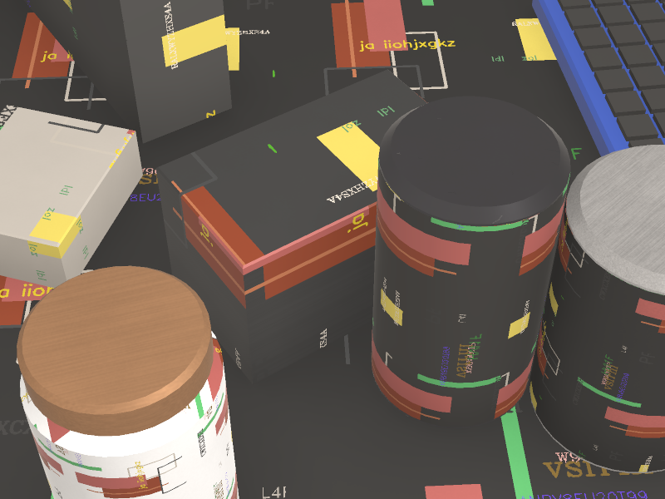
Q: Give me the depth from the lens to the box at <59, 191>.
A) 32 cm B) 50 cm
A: B
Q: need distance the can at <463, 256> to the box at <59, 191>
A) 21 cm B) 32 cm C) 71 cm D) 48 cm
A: A
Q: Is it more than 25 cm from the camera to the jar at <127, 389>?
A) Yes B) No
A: A
